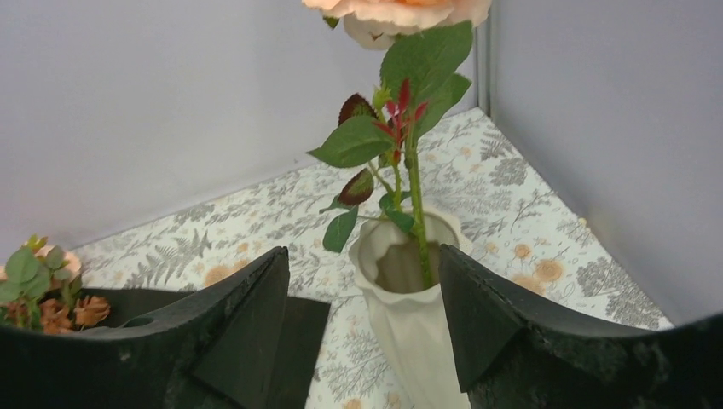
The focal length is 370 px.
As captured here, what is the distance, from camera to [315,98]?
1.999 feet

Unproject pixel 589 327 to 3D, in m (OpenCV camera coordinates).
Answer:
(0.040, 0.021, 0.065)

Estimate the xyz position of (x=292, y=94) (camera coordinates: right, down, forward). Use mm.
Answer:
(-117, -186, 596)

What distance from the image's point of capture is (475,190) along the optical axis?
1.788 feet

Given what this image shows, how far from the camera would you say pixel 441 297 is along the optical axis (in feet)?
0.65

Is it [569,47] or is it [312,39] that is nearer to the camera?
[569,47]

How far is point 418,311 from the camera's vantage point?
20.5 centimetres

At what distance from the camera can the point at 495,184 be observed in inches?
21.40

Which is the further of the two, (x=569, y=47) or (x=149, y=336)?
(x=569, y=47)

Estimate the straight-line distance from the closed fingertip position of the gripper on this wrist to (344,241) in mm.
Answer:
53

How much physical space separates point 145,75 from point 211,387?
580mm

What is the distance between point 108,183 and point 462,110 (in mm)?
641

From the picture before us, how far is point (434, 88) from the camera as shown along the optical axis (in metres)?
0.16

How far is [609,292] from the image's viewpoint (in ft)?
1.32

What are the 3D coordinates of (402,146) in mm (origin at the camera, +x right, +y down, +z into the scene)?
(20, -32, 192)

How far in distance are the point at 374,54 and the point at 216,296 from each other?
0.56 m

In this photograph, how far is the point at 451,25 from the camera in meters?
0.13

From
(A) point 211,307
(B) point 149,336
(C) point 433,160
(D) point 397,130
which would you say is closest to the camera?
(B) point 149,336

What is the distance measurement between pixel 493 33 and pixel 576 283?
397mm

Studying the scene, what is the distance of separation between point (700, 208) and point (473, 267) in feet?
1.10

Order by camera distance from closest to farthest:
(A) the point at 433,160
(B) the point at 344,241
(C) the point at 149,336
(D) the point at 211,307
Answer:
(C) the point at 149,336, (D) the point at 211,307, (B) the point at 344,241, (A) the point at 433,160

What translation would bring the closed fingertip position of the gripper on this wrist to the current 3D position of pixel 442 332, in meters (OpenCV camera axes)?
(0.046, 0.054, 0.066)

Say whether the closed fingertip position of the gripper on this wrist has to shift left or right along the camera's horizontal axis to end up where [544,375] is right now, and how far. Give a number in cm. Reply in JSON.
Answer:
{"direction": "right", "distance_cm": 3.1}

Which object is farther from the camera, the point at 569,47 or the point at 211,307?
the point at 569,47

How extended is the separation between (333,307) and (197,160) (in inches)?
14.49

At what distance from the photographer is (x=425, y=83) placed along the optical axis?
0.506ft

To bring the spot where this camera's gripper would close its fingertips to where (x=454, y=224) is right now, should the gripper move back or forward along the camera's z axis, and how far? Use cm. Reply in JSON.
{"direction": "forward", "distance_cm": 6.7}
